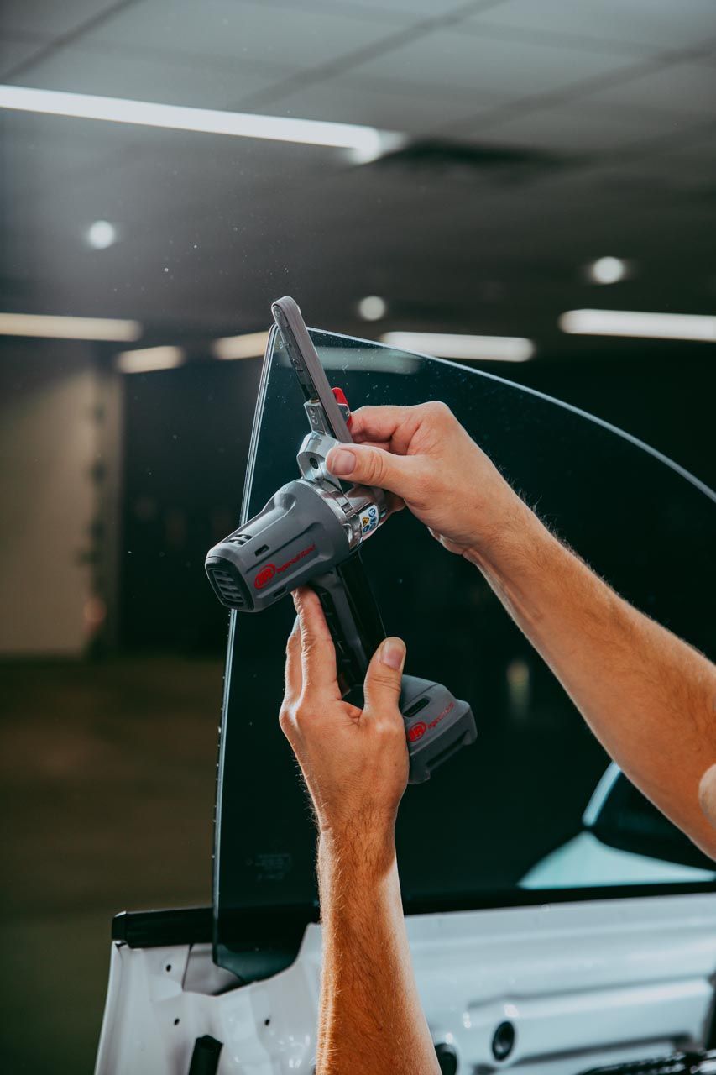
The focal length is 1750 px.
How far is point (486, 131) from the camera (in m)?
1.33
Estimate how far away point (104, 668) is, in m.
1.23
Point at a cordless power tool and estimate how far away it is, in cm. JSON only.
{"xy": [330, 559], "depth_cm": 116.4}
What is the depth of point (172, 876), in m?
1.25
